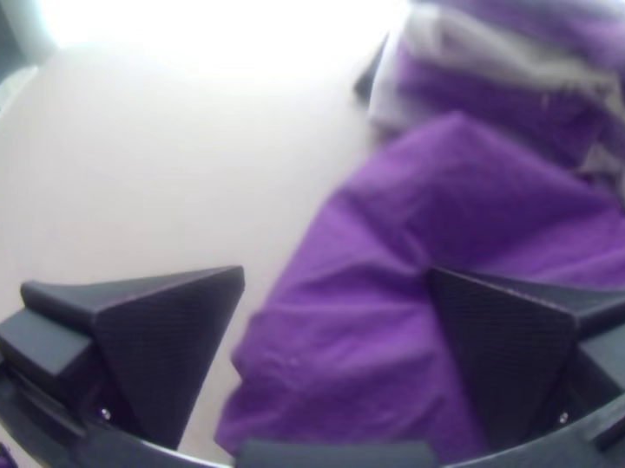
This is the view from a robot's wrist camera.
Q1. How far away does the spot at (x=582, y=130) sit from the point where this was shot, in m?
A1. roughly 0.144 metres

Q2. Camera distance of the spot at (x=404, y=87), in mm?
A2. roughly 181 millimetres

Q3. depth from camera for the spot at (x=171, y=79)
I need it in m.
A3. roughly 0.296 metres

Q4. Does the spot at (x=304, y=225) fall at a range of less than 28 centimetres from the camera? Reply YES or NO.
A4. YES

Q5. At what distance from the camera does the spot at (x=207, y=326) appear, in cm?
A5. roughly 8.7 centimetres

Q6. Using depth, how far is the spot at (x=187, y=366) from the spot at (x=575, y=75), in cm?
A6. roughly 25.0 centimetres

